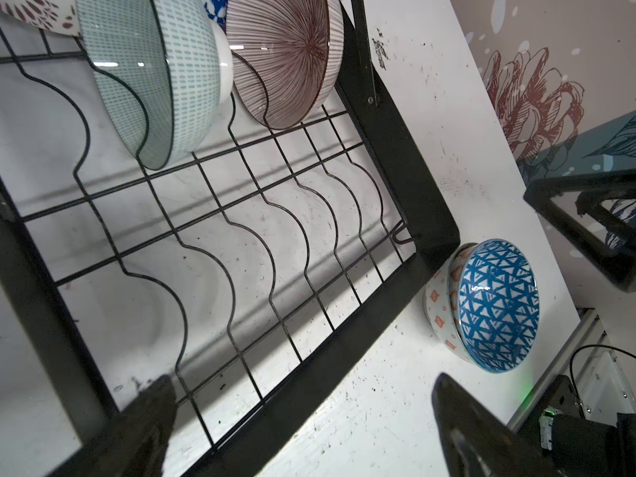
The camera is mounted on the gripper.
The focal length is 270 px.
At what distance from the camera does the spot at <504, 274> appear, in mm? Just the number.
307
At what distance from the camera does the spot at <342, 178> appear, in mm? Just the number.
279
At what distance from the camera does the spot at <456, 162> appear, in mm? Just the number.
423
At what distance from the camera does the spot at <192, 248> appear, in mm? Just the number.
190
At what distance from the camera does the spot at <460, 90> appear, in mm? Just the number.
488
At what distance from the camera does the spot at <618, 141> appear, in mm? Just the number.
476
Estimate how far from the lens the spot at <85, 163> is. Report lengths in mm. Just the number.
167
Estimate how far the spot at <342, 178> lies from the spot at <460, 90> in the physical scene. Report lengths in mm. Just the number.
362
